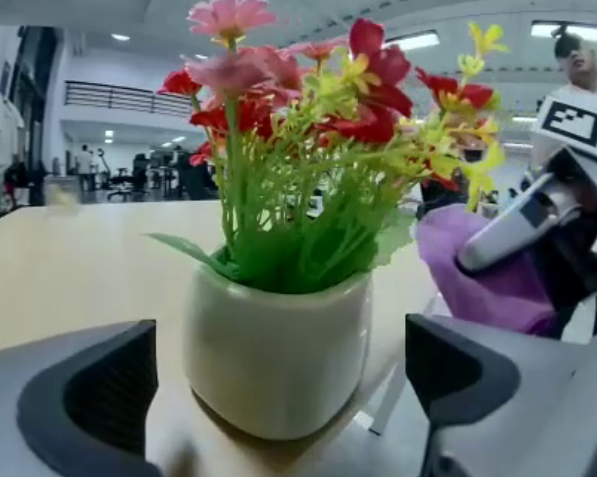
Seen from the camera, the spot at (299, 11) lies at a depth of 190 centimetres.
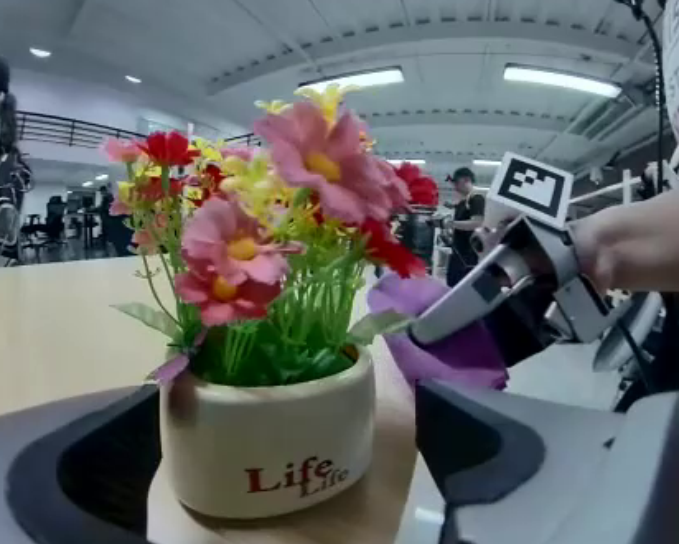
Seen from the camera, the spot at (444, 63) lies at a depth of 232 centimetres.
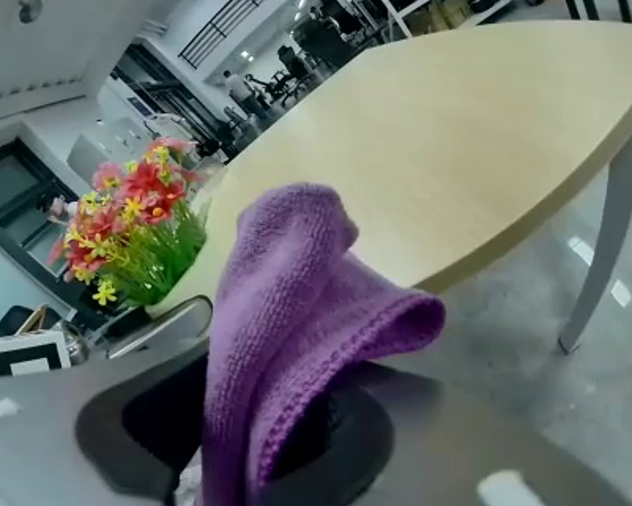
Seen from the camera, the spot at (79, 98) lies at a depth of 173 centimetres.
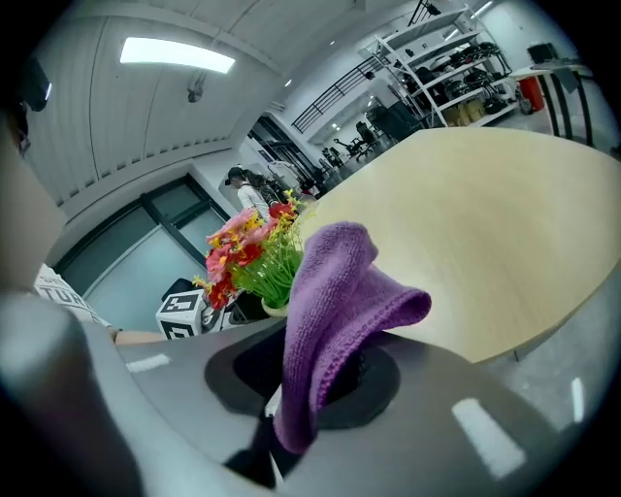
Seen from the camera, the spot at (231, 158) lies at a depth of 282 centimetres.
